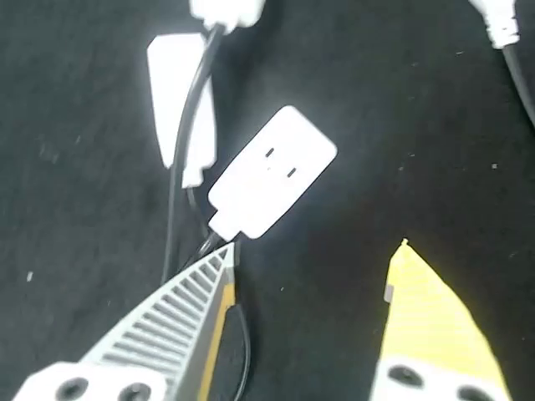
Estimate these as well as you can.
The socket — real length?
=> Roughly 5.9cm.
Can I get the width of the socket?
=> Roughly 2.9cm.
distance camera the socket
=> Roughly 14.9cm.
